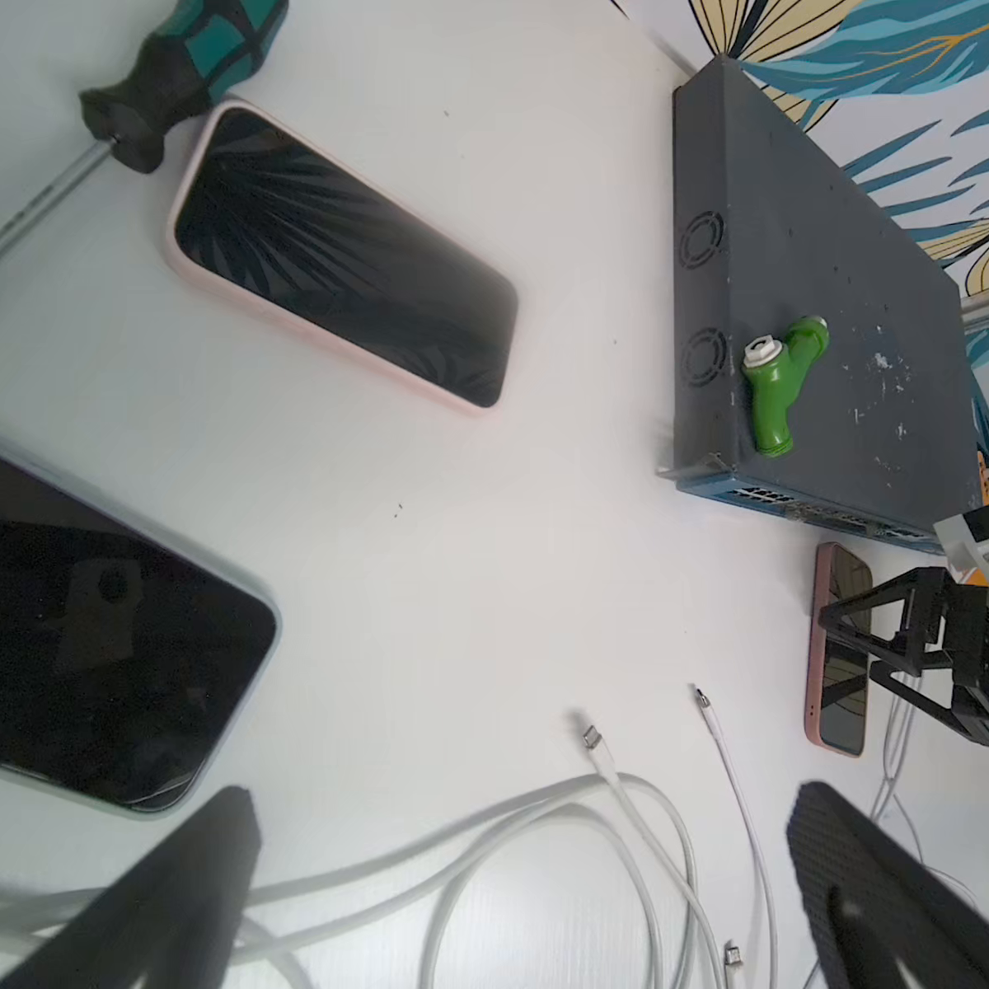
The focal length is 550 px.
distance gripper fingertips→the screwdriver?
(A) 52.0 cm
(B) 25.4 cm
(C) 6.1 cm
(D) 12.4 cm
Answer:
(B) 25.4 cm
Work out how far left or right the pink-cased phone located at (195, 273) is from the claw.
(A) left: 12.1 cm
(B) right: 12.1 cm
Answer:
(A) left: 12.1 cm
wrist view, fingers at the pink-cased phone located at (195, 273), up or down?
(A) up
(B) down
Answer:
(A) up
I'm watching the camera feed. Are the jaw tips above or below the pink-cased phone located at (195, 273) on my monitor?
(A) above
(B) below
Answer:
(B) below
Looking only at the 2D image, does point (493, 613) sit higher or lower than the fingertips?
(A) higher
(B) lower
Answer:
(A) higher
